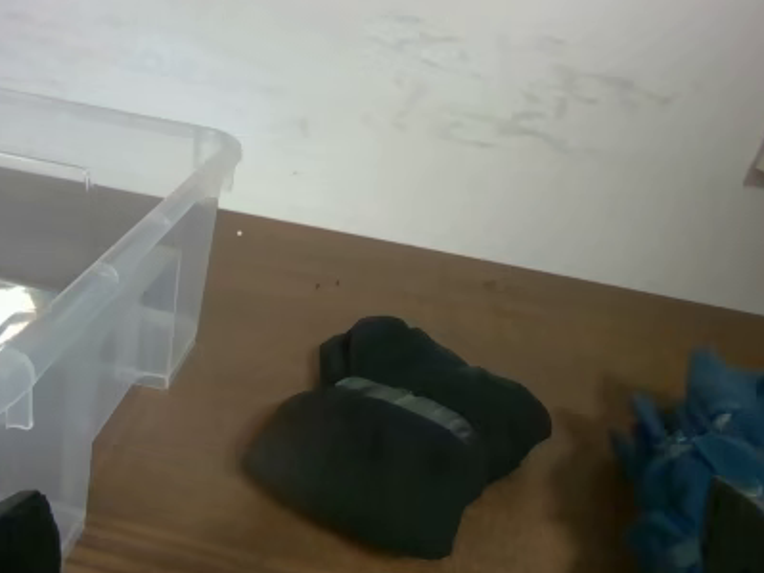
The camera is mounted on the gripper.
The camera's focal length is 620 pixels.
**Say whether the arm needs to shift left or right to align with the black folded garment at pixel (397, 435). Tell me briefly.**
The answer is right.

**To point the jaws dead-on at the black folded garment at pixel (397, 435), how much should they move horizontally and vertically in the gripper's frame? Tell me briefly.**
Move 21 millimetres to the right and 119 millimetres down.

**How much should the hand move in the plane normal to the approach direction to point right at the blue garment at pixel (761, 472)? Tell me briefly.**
You'd move 198 millimetres to the right and 131 millimetres down.

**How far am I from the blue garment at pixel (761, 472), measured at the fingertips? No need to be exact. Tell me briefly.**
291 millimetres.

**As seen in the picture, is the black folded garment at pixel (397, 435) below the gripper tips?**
No.

